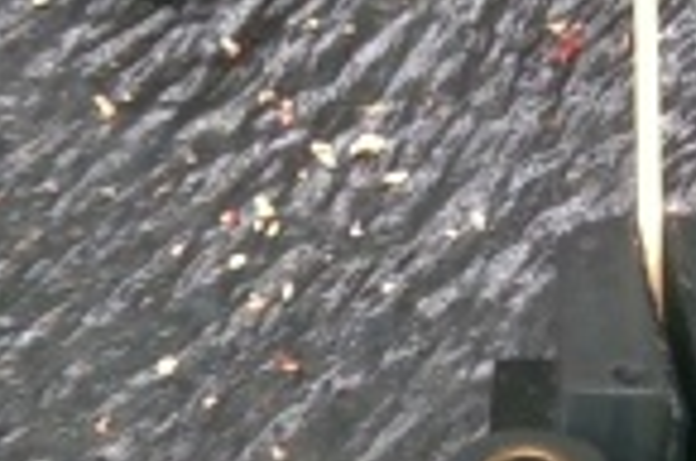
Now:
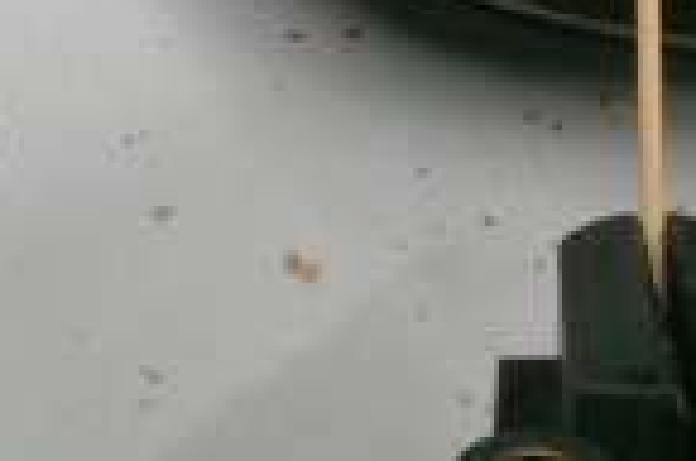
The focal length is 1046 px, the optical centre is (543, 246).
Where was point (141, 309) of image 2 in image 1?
out of view
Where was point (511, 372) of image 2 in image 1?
on the gripper
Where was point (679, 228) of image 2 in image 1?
on the gripper
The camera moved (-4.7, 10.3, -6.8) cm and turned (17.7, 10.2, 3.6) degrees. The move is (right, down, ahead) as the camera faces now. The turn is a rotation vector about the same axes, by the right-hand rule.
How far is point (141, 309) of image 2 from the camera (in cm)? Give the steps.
Same point in image 1: out of view, so can't triangulate
Depth by eye ≈ 14.1 cm
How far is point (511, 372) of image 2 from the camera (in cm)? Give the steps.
Same point in image 1: it moves with the camera, so can't triangulate
Depth by eye ≈ 9.3 cm
